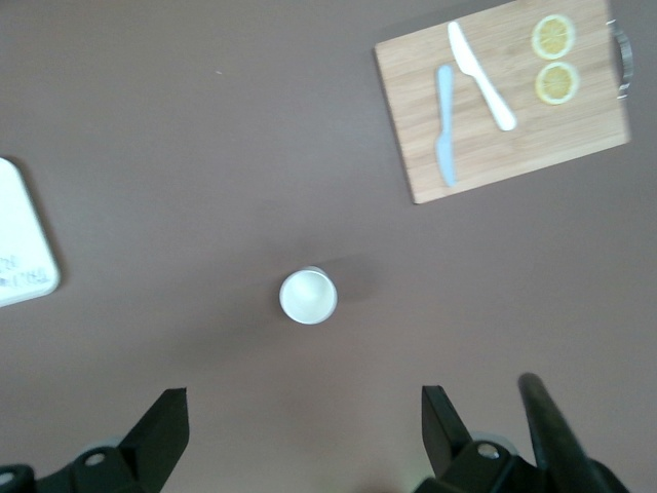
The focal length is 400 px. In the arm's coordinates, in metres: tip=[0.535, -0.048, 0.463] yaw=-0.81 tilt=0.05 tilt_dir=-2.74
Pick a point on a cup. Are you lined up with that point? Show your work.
Cup: pixel (309, 295)
Spot straight below the gripper: (325, 239)
Gap right in the image ≈ -0.023 m
Gap up in the image ≈ -0.072 m
Image right, in the arm's axes = (cos(yaw), sin(yaw)) = (cos(-0.81), sin(-0.81)) = (0.689, -0.724)
Image up, in the arm's axes = (-sin(yaw), cos(yaw)) = (0.724, 0.689)
Move = gap right × image right + gap up × image up = -0.023 × (0.689, -0.724) + (-0.072) × (0.724, 0.689) = (-0.068, -0.033) m
New position = tip + move = (0.535, -0.048) + (-0.068, -0.033) = (0.467, -0.081) m
Distance to move = √((-0.068)² + (-0.033)²) = 0.076 m
Lined up (within 0.02 m)? 0.076 ≥ 0.02, so no
